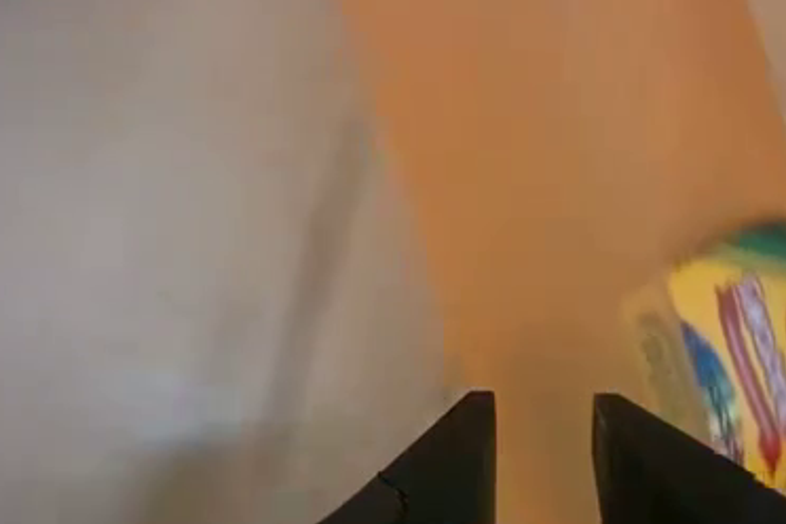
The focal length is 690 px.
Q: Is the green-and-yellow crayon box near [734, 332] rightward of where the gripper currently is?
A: Yep
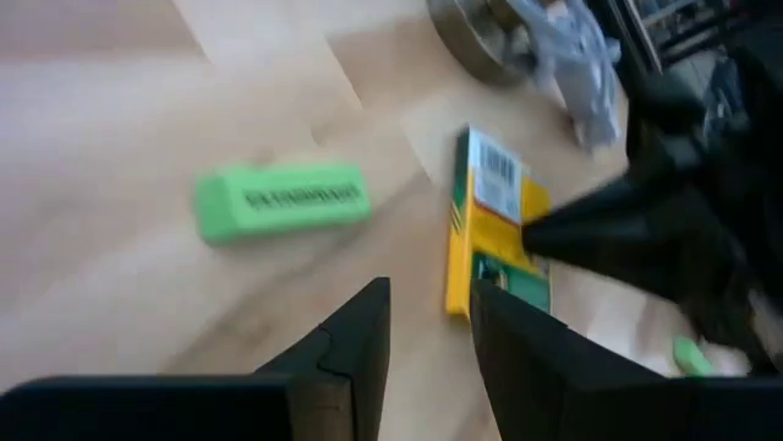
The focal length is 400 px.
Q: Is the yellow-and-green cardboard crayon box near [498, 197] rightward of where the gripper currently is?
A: Yep
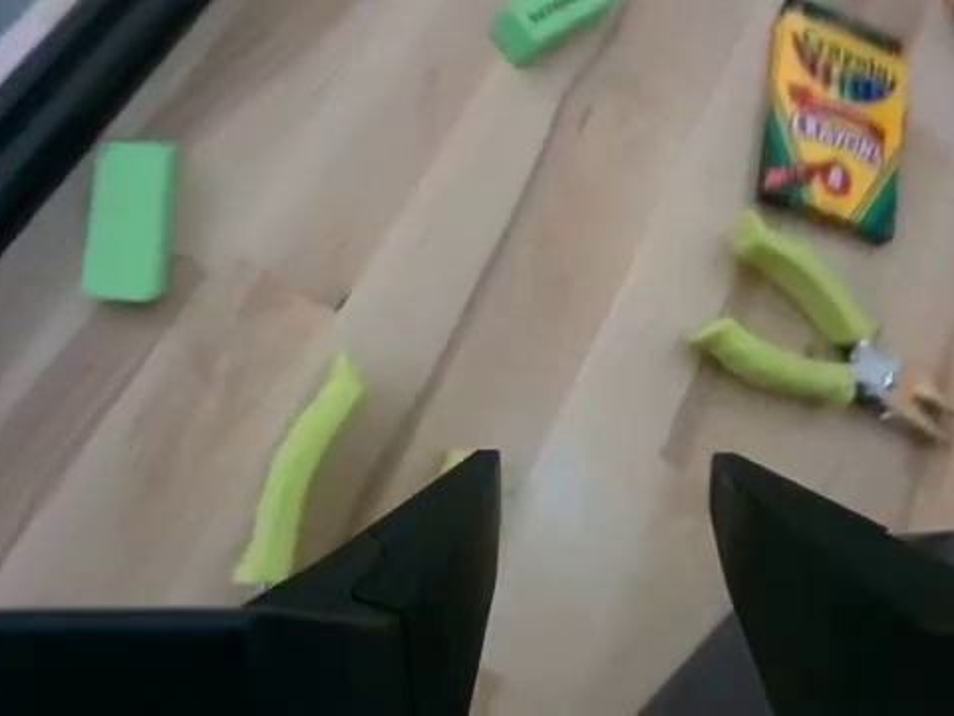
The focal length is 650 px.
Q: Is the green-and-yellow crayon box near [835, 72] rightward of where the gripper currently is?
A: Yep
